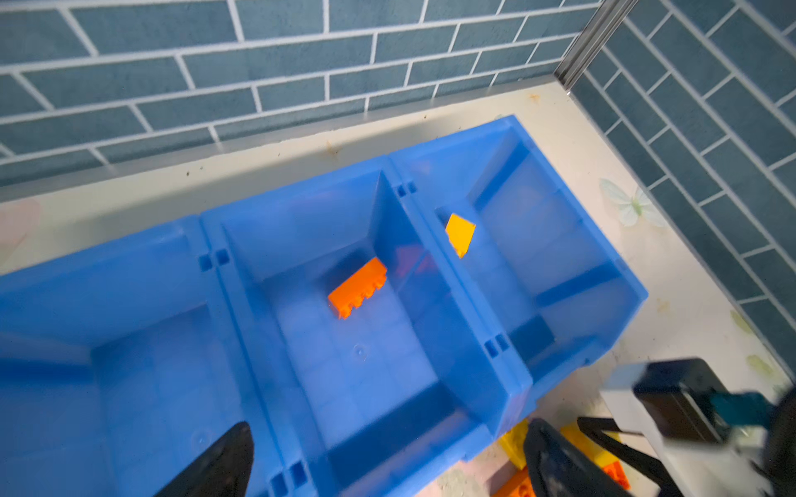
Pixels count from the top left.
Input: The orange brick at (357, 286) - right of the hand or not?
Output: no
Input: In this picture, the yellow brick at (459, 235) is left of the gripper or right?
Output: right
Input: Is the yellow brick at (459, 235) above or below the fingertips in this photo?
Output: above
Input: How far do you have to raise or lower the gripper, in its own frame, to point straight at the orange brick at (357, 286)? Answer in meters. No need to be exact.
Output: 0.05 metres down
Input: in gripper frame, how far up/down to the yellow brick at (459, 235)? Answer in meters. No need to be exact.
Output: 0.03 metres down
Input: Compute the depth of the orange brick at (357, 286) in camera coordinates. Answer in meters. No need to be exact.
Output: 0.28 metres
